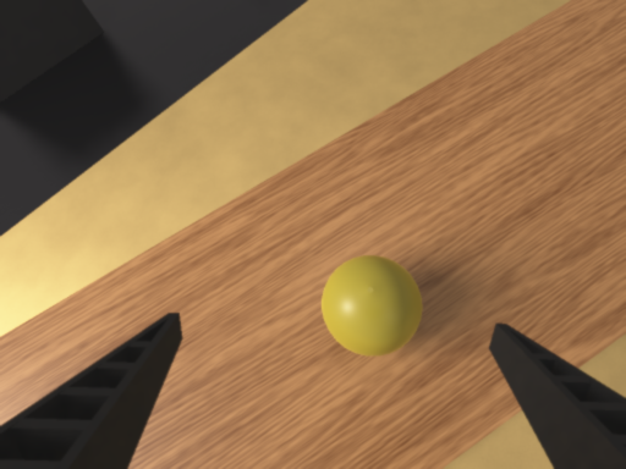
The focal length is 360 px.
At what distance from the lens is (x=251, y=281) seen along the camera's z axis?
10.12 inches

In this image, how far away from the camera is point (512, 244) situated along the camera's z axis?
24.0 centimetres

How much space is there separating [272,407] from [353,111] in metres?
0.24

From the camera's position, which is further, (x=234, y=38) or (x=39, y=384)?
(x=234, y=38)

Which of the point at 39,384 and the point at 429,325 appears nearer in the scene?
the point at 429,325

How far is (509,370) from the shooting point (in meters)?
0.10

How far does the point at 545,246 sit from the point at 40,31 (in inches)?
95.32

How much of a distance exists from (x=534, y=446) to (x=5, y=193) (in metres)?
2.05

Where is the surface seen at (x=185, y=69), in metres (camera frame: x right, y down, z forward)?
(-0.625, -0.811, 1.770)

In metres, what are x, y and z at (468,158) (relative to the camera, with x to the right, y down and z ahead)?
(0.118, -0.058, 0.274)

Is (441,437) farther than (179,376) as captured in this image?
No

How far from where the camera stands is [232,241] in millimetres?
274

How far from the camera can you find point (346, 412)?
212 mm

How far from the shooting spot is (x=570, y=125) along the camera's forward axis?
0.27 meters

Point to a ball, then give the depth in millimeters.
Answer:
(372, 305), 181 millimeters

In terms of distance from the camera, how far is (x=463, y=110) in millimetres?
294

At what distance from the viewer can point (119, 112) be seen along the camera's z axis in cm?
170.4

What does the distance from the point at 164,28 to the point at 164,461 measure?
224.3 centimetres
